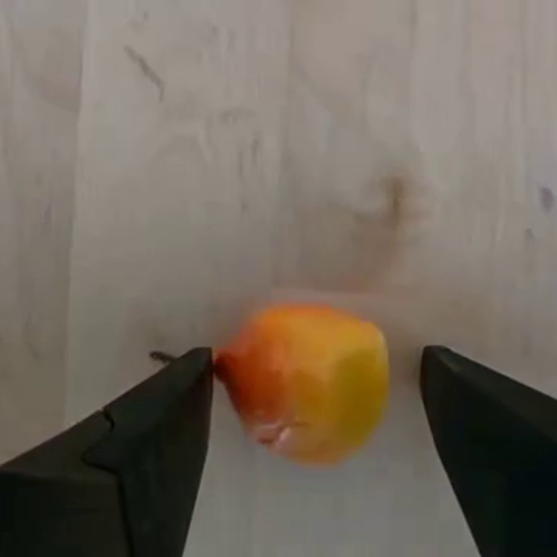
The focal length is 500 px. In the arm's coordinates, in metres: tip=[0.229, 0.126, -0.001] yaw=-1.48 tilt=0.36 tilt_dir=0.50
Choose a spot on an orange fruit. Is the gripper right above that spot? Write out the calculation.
Orange fruit: pixel (304, 362)
Where the gripper would land: (315, 367)
Error right in the image ≈ -0.002 m
Error up in the image ≈ 0.003 m
Image right, in the arm's axes = (cos(yaw), sin(yaw)) = (cos(-1.48), sin(-1.48)) = (0.091, -0.996)
Image up, in the arm's axes = (-sin(yaw), cos(yaw)) = (0.996, 0.091)
Move = error right · image right + error up · image up = -0.002 · (0.091, -0.996) + 0.003 · (0.996, 0.091) = (0.003, 0.002) m
Target = tip + move = (0.229, 0.126) + (0.003, 0.002) = (0.232, 0.128) m
Distance to move = √(0.003² + 0.002²) = 0.004 m
Lined up (within 0.02 m)? 0.004 < 0.02, so yes
